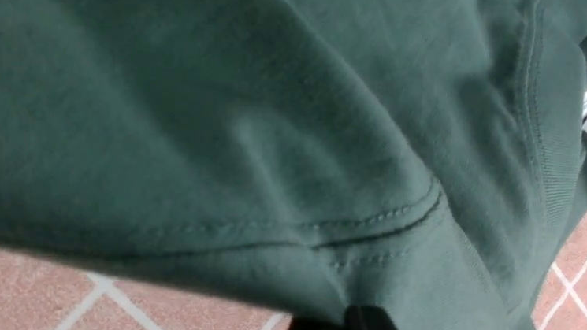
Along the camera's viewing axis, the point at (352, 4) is 22.2 centimeters out.
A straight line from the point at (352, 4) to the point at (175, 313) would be 10.7 centimeters long.
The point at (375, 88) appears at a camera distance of 22.4 centimeters.
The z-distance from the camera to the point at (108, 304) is 19.4 centimeters.
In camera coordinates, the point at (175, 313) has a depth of 20.4 centimeters.
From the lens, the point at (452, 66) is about 23.9 centimeters away.
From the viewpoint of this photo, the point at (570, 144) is 25.9 centimeters away.
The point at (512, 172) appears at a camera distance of 24.4 centimeters.
